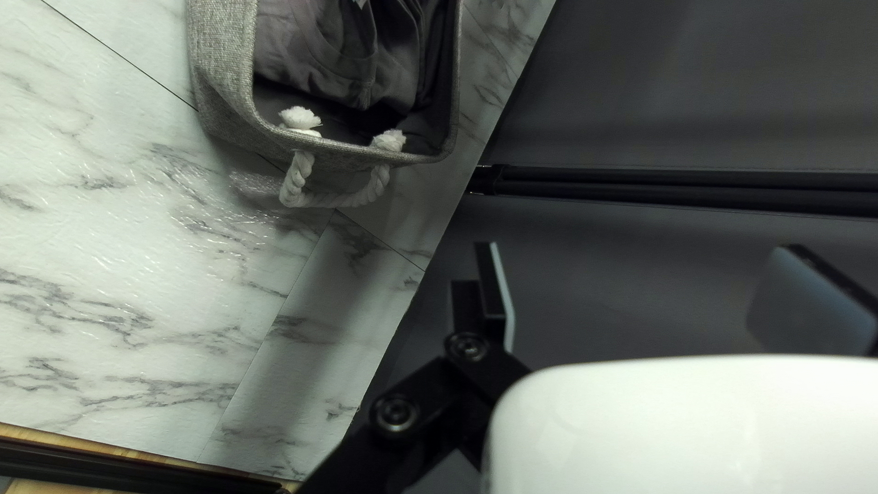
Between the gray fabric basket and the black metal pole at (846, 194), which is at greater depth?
the black metal pole
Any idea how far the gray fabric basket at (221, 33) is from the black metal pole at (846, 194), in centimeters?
49.4 cm
